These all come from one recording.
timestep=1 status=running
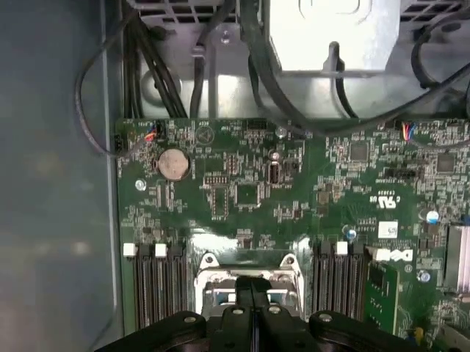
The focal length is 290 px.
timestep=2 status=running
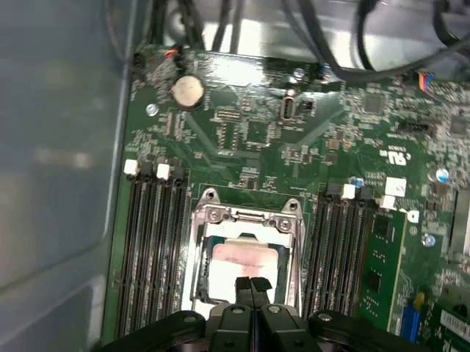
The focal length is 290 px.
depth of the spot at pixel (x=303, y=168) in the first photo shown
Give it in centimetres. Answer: 19.5 cm, roughly.
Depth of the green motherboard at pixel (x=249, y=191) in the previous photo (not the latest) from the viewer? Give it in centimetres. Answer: I'd estimate 19.7 cm.
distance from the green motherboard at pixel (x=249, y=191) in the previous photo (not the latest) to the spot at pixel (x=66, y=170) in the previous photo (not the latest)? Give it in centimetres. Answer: That's roughly 10.9 cm.
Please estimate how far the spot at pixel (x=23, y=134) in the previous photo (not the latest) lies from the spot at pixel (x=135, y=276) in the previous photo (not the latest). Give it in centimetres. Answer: My estimate is 12.2 cm.
